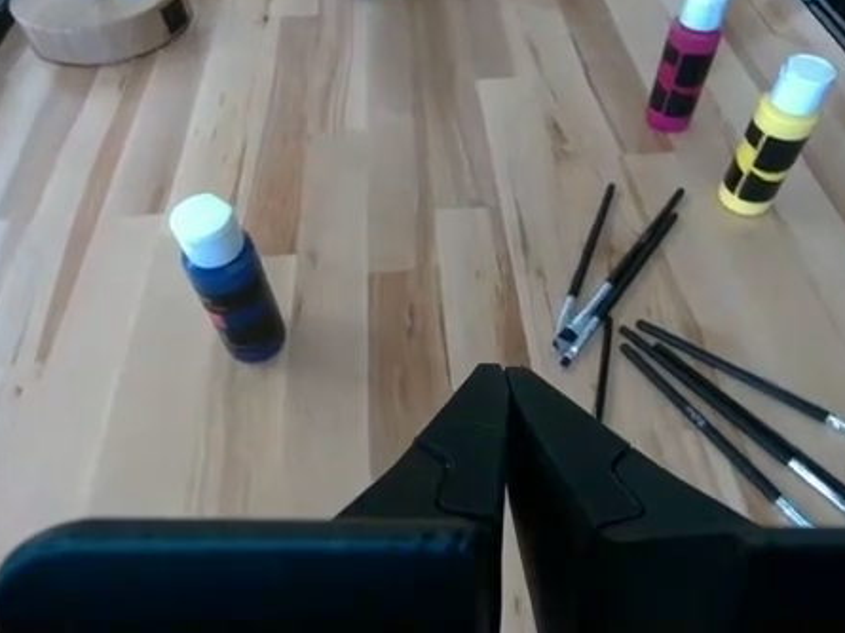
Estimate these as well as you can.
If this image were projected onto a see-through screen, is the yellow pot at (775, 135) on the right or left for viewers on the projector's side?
right

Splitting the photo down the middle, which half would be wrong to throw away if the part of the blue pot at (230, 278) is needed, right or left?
left

